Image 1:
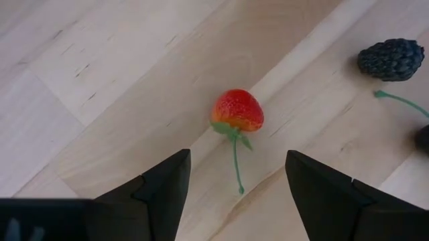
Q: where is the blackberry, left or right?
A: Right.
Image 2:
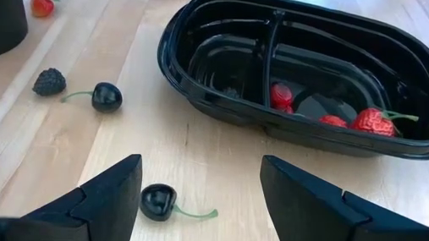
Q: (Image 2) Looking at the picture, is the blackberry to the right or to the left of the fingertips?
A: Left.
